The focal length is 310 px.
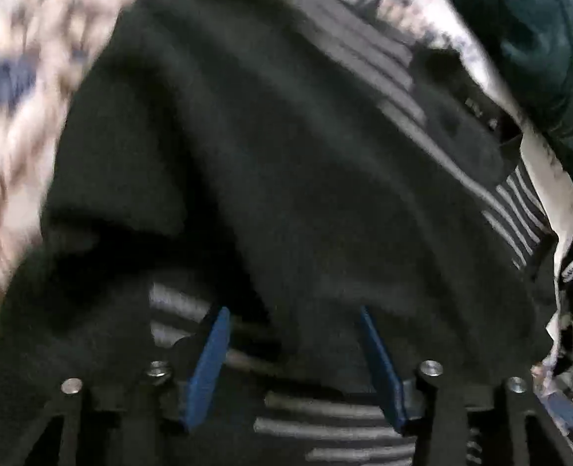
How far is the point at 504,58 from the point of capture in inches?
9.22

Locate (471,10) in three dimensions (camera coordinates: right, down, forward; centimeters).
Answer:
(20.8, -25.0, 22.6)

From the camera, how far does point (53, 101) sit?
0.13 metres

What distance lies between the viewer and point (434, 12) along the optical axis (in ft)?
0.80

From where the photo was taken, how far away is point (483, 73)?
0.843ft

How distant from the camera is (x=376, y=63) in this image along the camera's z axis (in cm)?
18.9

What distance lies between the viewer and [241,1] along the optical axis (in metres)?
0.14

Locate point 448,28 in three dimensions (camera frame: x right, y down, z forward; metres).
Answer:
(0.181, -0.229, 0.249)

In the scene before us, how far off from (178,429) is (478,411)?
3.14 inches

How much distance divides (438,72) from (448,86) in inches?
0.67

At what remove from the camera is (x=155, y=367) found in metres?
0.07

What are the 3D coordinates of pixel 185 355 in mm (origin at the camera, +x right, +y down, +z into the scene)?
(-30, 36, 82)

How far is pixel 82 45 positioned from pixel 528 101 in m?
0.44

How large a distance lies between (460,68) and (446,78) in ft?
0.09

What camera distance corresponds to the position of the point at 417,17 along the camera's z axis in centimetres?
23.6

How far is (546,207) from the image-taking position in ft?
1.14
